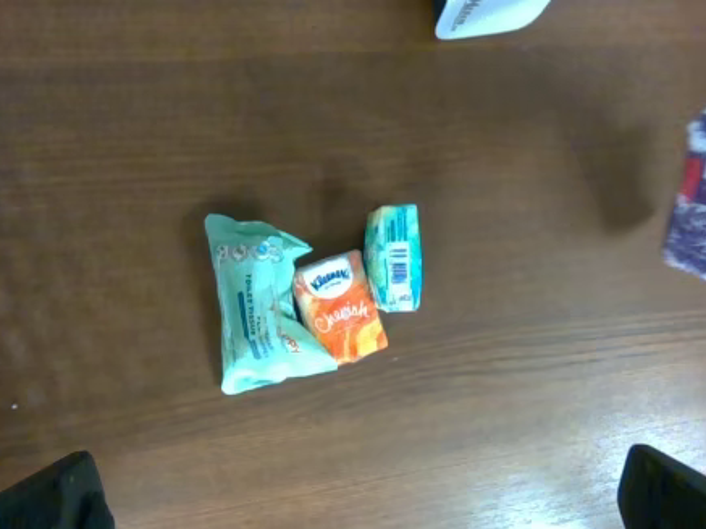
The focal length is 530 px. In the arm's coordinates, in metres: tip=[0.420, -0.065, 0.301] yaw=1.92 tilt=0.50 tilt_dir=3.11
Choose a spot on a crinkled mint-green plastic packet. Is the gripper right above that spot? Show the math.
Crinkled mint-green plastic packet: at (272, 350)
Going straight down, the gripper lands at: (285, 343)
Gap right in the picture ≈ -0.009 m
Gap up in the picture ≈ -0.004 m
Picture right, in the arm's axes = (cos(yaw), sin(yaw)) = (cos(1.92), sin(1.92)) = (-0.342, 0.940)
Picture up, in the arm's axes = (-sin(yaw), cos(yaw)) = (-0.940, -0.342)
Move = gap right * picture right + gap up * picture up = -0.009 * (-0.342, 0.940) + (-0.004) * (-0.940, -0.342) = (0.007, -0.007) m
New position = tip + move = (0.420, -0.065) + (0.007, -0.007) = (0.427, -0.072) m
Distance to move = sqrt(0.007^2 + (-0.007)^2) = 0.010 m
Lined up (within 0.02 m)? 0.010 < 0.02, so yes
